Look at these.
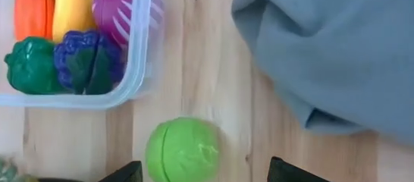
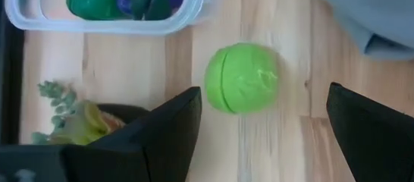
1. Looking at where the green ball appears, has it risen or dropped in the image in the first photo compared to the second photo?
dropped
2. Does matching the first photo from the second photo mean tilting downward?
no
